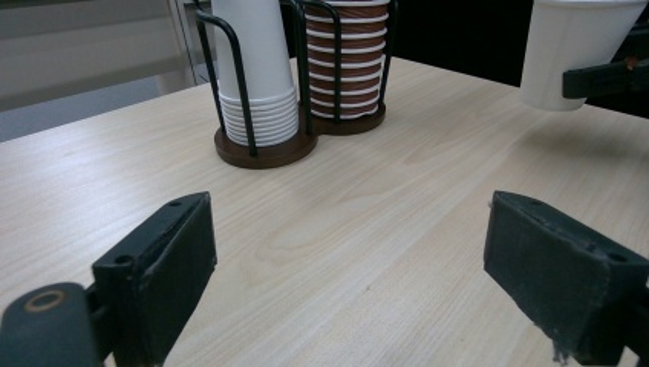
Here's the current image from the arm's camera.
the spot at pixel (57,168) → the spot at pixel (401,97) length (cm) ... 40
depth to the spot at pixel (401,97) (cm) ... 45
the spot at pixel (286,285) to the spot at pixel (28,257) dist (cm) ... 18
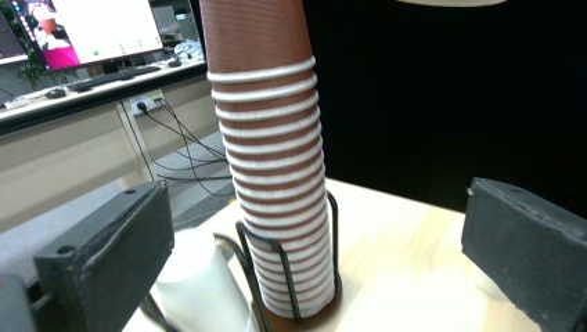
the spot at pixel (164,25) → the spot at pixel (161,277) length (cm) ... 419
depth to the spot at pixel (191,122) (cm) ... 169
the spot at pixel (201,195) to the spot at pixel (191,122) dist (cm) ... 46
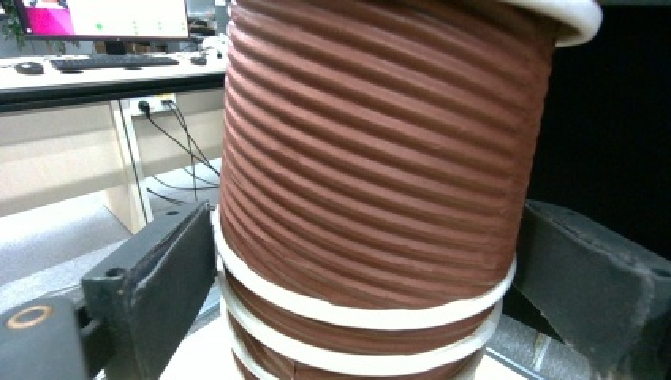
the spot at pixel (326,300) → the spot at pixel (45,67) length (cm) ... 159
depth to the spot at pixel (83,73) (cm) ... 116
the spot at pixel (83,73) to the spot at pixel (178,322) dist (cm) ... 143
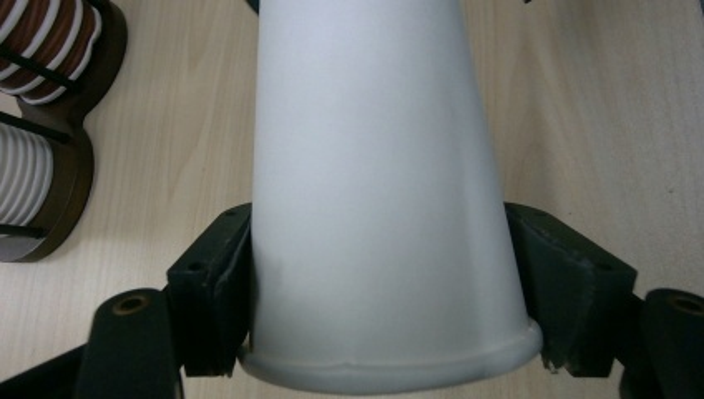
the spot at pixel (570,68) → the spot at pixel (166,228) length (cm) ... 22
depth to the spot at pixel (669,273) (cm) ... 13
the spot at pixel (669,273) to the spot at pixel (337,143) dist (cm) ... 13
